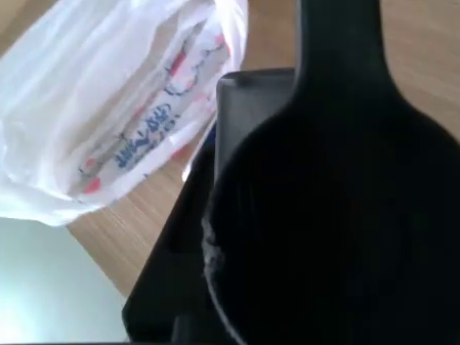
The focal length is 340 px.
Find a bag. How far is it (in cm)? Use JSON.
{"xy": [94, 101], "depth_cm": 44.3}
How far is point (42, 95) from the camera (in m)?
0.38
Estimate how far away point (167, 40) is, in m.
0.45
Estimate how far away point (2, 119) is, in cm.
35.5
